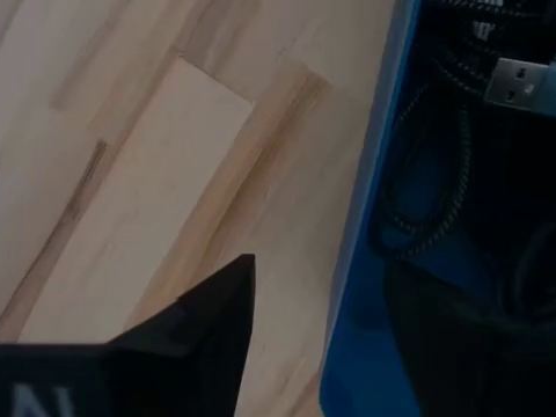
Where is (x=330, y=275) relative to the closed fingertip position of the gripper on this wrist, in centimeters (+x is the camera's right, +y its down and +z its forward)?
(1.1, 1.2, 7.3)

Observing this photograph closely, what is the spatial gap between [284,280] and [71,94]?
0.437 feet

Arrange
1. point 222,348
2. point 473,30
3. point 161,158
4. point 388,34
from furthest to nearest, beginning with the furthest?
point 161,158
point 388,34
point 473,30
point 222,348

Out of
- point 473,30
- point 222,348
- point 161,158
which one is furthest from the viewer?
point 161,158

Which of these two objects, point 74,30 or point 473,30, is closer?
point 473,30

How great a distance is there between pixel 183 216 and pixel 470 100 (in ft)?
0.434

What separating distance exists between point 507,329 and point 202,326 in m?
0.054

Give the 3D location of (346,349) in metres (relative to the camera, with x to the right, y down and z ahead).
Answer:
(0.033, 0.068, 0.178)

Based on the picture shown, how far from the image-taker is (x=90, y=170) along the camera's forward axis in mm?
182

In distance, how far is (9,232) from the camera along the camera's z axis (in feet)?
0.622

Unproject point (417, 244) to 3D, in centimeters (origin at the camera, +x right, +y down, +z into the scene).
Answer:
(5.4, 1.4, 14.3)

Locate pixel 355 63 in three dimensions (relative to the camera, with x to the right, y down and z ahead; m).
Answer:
(0.035, -0.065, 0.167)

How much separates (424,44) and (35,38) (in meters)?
0.170

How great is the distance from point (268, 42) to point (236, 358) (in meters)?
0.138

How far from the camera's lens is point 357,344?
17.8 centimetres

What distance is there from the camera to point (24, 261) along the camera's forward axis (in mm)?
191

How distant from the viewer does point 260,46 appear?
0.554 feet

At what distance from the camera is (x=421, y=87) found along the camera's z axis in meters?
0.147

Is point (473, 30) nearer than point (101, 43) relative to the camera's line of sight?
Yes

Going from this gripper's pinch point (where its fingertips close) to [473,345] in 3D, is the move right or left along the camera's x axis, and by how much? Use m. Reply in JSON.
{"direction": "right", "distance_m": 0.020}

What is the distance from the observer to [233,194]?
0.180 metres

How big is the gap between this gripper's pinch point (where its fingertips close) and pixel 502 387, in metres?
0.057

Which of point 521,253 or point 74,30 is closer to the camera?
point 521,253

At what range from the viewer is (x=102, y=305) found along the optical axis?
7.58 inches

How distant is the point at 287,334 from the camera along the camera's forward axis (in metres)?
0.188

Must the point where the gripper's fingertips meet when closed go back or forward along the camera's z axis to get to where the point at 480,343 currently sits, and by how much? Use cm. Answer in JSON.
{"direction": "back", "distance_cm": 4.7}

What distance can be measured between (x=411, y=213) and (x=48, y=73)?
0.177 m
